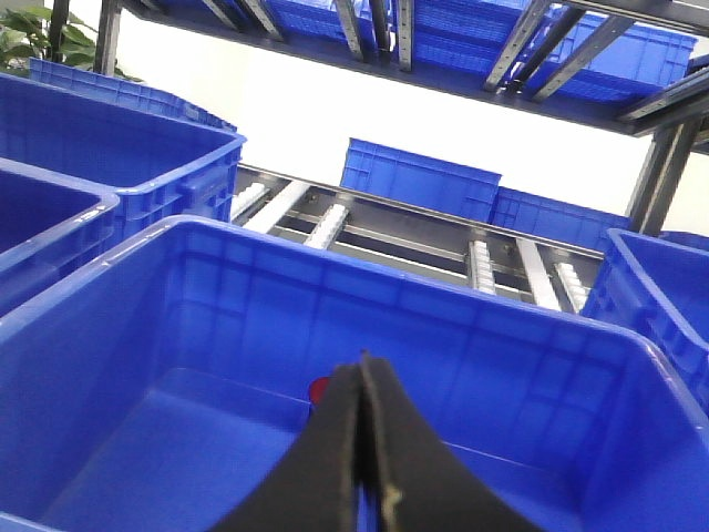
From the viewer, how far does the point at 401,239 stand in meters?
1.034

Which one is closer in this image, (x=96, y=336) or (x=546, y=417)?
(x=96, y=336)

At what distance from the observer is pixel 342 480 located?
73mm

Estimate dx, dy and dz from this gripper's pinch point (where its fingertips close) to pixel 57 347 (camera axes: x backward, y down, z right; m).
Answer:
(-0.214, 0.024, -0.183)

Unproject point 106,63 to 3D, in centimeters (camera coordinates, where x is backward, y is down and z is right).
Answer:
(-162.3, -56.6, -74.6)

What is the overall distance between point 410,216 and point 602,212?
638mm

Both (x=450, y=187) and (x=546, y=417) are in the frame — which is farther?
(x=450, y=187)

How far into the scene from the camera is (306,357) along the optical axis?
1.604 ft

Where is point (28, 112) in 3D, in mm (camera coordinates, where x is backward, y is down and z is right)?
(-781, -203, -471)

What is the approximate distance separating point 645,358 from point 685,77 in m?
1.053

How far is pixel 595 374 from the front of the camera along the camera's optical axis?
44.7 centimetres

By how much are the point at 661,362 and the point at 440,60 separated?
123.1cm

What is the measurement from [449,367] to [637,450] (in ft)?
0.491

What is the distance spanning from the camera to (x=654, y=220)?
1.380 m

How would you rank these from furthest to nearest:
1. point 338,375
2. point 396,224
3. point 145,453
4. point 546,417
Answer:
point 396,224, point 546,417, point 145,453, point 338,375

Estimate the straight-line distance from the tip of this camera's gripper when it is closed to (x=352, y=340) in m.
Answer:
0.360

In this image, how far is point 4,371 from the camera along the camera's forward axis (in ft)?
0.949

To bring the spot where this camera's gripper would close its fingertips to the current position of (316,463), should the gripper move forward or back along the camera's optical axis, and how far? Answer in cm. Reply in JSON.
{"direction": "back", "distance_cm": 4.0}

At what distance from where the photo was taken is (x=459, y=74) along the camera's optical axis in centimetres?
151.7

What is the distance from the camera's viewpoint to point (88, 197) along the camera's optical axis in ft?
1.520

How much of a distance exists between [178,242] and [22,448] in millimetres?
191

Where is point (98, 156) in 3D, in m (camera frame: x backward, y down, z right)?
(-0.786, -0.141, -0.374)

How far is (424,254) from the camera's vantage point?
102.4 cm

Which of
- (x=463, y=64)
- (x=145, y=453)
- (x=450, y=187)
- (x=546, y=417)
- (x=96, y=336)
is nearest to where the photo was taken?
(x=96, y=336)

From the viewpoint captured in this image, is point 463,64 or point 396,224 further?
point 463,64

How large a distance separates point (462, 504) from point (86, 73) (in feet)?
5.157

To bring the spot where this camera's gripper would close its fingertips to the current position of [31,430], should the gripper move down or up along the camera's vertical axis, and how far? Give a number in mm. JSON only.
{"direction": "down", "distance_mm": 72}
